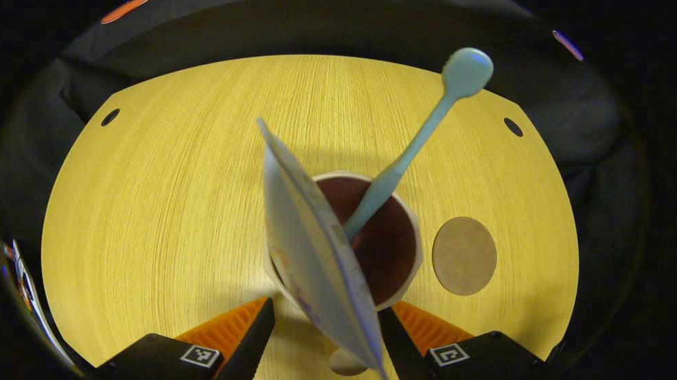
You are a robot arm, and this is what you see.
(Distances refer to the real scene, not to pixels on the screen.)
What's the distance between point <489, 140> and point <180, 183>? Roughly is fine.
Around 49 cm.
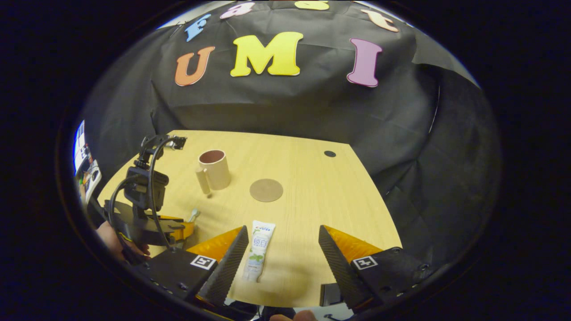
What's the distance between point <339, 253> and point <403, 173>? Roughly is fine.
Around 84 cm.
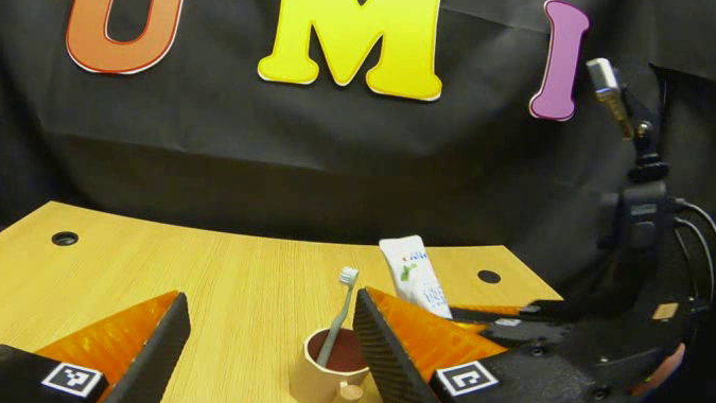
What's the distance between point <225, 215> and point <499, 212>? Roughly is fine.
Around 58 cm.
